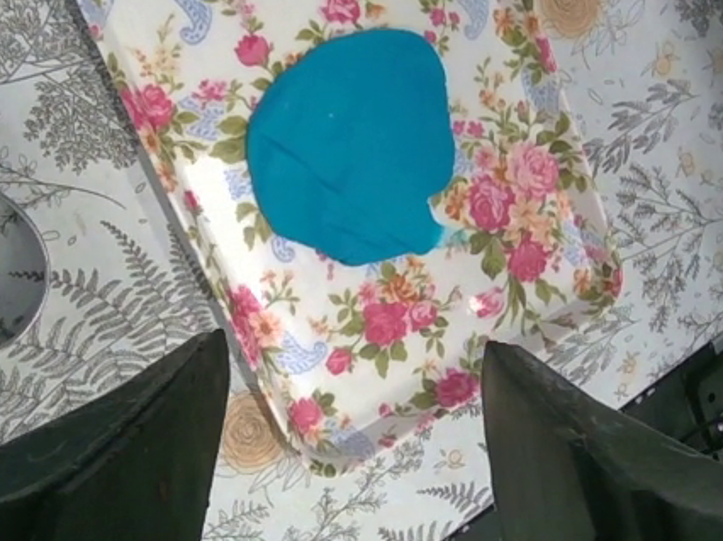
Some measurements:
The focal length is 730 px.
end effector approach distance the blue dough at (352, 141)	194 millimeters
